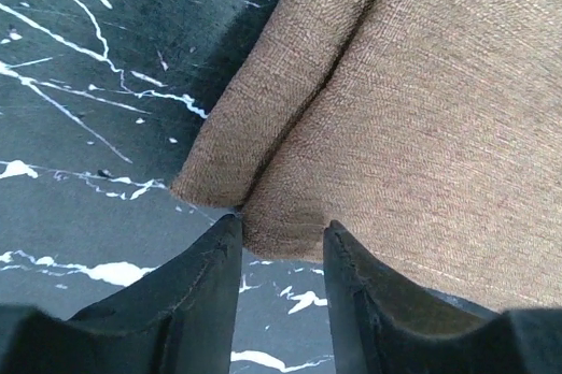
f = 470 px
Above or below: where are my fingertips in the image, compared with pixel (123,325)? above
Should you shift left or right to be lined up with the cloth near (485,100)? right
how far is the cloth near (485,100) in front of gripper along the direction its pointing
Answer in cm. 3.3
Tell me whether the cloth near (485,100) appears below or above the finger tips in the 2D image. above
